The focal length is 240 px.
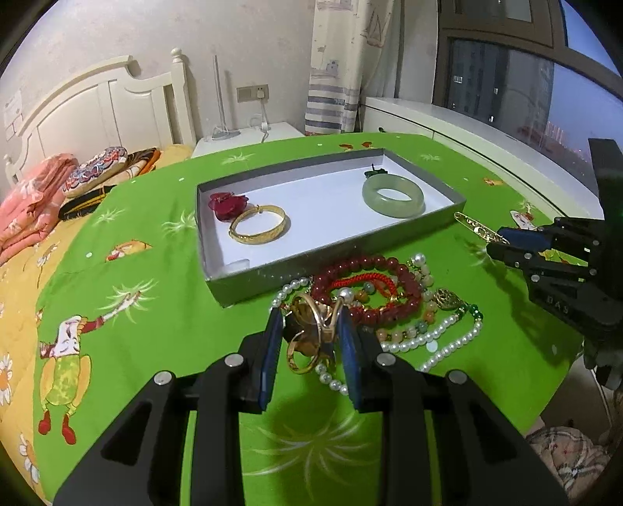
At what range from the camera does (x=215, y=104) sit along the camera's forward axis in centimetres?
104.9

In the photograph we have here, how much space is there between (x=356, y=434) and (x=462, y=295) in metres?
0.150

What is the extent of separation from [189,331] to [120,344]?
0.073m

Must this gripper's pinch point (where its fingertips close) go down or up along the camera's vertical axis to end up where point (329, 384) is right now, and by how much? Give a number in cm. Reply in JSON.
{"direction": "down", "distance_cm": 4.7}

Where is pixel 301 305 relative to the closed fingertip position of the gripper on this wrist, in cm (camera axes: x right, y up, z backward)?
(-0.5, 0.8, 0.0)

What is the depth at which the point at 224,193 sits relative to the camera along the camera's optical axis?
10.36 inches

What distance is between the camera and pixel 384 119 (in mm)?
733

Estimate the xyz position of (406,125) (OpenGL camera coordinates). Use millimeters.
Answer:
(303, 416, -635)

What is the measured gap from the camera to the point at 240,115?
1141 millimetres

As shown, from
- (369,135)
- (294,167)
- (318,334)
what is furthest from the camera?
(369,135)

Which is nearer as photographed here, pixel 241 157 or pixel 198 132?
pixel 241 157

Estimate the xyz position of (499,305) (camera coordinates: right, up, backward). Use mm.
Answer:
(179, -47, -173)

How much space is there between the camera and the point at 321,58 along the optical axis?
0.809 metres

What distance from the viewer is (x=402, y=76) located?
2.534 ft

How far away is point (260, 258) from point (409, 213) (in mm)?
173

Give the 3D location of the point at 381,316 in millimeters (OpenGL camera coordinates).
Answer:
(49, -42, -158)

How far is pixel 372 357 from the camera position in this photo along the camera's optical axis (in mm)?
84

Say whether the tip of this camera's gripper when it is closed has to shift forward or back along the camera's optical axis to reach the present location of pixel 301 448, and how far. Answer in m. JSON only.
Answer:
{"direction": "back", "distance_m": 0.022}

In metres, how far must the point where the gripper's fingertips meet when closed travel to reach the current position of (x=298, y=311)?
0.008

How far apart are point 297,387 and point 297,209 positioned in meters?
0.194

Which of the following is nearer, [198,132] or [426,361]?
[426,361]

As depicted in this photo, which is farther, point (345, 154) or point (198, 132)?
point (198, 132)

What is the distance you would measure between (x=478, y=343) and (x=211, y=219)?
0.293 meters

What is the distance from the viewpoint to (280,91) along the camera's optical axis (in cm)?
111.8

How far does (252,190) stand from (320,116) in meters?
0.889

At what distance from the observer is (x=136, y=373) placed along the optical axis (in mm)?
134

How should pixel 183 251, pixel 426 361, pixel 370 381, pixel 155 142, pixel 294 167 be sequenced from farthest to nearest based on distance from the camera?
pixel 155 142
pixel 294 167
pixel 183 251
pixel 426 361
pixel 370 381
